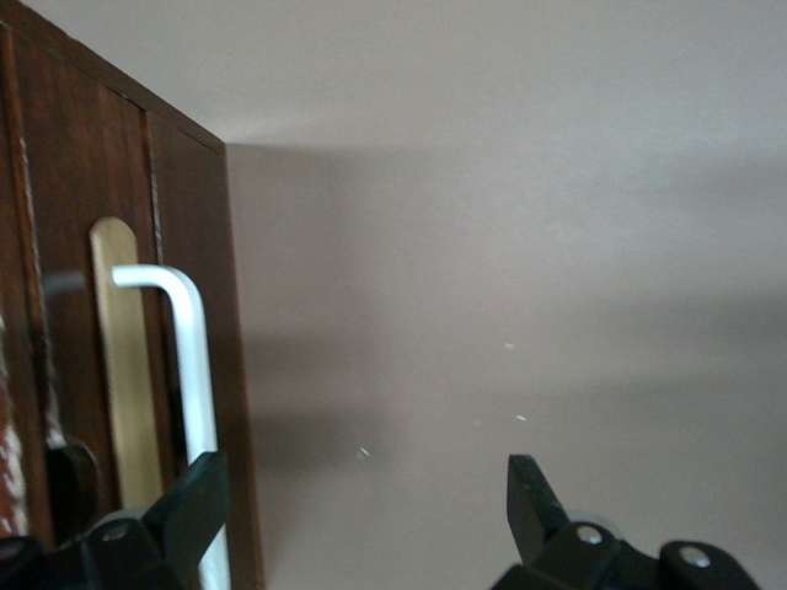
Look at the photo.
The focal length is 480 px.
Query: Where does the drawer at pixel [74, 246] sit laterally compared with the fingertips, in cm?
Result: 11.0 to the left
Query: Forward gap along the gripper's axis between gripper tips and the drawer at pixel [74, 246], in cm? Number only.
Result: 1.9
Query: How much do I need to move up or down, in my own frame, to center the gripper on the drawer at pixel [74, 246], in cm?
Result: 8.1 up
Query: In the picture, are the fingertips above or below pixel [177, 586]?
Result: above
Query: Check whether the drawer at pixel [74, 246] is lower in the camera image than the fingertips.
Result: no
